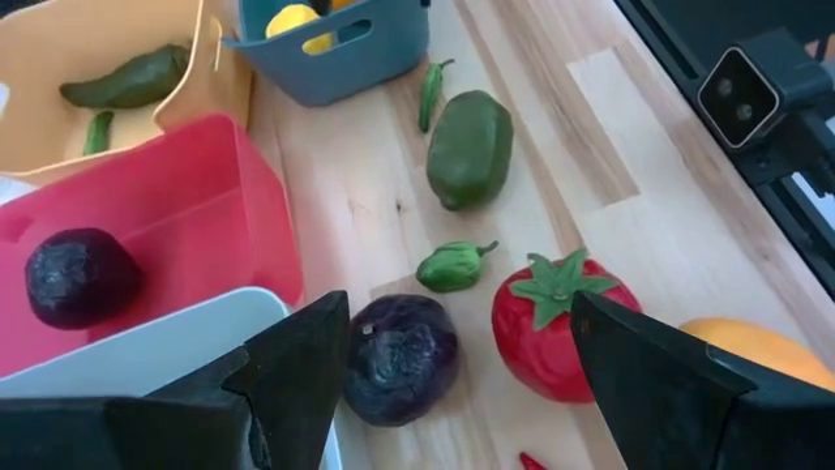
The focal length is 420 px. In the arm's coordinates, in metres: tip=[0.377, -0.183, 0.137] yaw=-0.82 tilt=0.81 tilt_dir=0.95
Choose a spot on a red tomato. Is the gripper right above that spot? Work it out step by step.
Red tomato: pixel (561, 342)
Spot straight below the gripper: (491, 380)
Error right in the image ≈ 0.033 m
Error up in the image ≈ 0.008 m
Image right, in the arm's axes = (cos(yaw), sin(yaw)) = (cos(-0.82), sin(-0.82)) = (0.682, -0.731)
Image up, in the arm's axes = (-sin(yaw), cos(yaw)) = (0.731, 0.682)
Move = error right * image right + error up * image up = 0.033 * (0.682, -0.731) + 0.008 * (0.731, 0.682) = (0.028, -0.019) m
Goal = tip + move = (0.377, -0.183) + (0.028, -0.019) = (0.405, -0.202) m
Distance to move = sqrt(0.028^2 + (-0.019)^2) = 0.034 m
Lined up (within 0.02 m)? 0.034 >= 0.02, so no
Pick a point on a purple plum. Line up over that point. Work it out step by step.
Purple plum: pixel (402, 355)
Spot straight below the gripper: (491, 380)
Error right in the image ≈ -0.036 m
Error up in the image ≈ 0.005 m
Image right, in the arm's axes = (cos(yaw), sin(yaw)) = (cos(-0.82), sin(-0.82)) = (0.682, -0.731)
Image up, in the arm's axes = (-sin(yaw), cos(yaw)) = (0.731, 0.682)
Move = error right * image right + error up * image up = -0.036 * (0.682, -0.731) + 0.005 * (0.731, 0.682) = (-0.021, 0.030) m
Goal = tip + move = (0.377, -0.183) + (-0.021, 0.030) = (0.356, -0.153) m
Distance to move = sqrt((-0.021)^2 + 0.030^2) = 0.037 m
Lined up already (within 0.02 m)? 0.037 >= 0.02, so no
